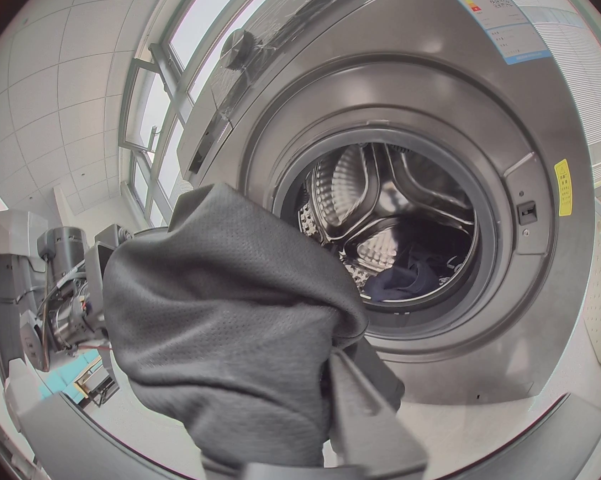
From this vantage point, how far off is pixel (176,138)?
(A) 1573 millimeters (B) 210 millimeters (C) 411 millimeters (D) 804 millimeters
A
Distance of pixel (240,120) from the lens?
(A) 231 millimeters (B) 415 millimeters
A
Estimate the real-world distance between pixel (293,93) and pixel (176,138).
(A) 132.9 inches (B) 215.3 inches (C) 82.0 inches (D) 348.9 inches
C
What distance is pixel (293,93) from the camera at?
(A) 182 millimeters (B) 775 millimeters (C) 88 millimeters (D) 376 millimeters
A
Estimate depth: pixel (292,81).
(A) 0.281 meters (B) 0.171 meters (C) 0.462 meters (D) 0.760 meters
B
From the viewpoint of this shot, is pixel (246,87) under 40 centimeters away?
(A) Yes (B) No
A
